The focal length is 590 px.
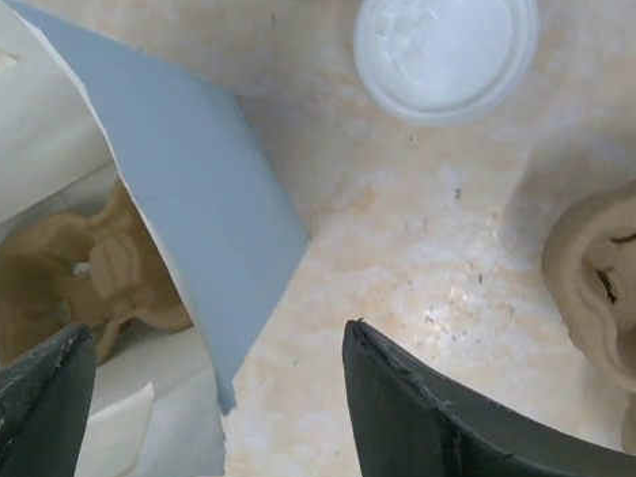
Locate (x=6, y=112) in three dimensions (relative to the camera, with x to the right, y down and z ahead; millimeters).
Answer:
(-119, -49, 211)

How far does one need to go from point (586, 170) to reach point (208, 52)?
0.242 metres

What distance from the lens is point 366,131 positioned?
0.378 m

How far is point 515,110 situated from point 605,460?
1.070ft

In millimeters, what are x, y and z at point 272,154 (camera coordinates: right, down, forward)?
(-31, -54, 382)

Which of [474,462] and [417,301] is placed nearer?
[474,462]

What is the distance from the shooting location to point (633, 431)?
341 millimetres

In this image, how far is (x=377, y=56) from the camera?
330 mm

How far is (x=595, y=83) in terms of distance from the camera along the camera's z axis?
1.204 ft

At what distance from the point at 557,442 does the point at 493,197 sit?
12.25 inches

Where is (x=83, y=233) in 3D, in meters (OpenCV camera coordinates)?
(-0.141, -0.003, 0.338)

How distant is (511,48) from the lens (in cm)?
32.6

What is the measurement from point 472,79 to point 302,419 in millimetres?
246

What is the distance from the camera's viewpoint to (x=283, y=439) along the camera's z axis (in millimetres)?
416

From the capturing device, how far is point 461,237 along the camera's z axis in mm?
386

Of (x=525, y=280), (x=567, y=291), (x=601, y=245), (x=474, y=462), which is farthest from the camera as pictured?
(x=525, y=280)

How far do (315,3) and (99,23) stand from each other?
0.465ft

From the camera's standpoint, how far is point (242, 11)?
1.209 feet

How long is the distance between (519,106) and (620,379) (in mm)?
163

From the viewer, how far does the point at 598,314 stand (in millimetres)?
319

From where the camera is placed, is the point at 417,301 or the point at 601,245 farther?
the point at 417,301

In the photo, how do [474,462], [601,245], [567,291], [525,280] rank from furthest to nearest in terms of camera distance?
1. [525,280]
2. [601,245]
3. [567,291]
4. [474,462]
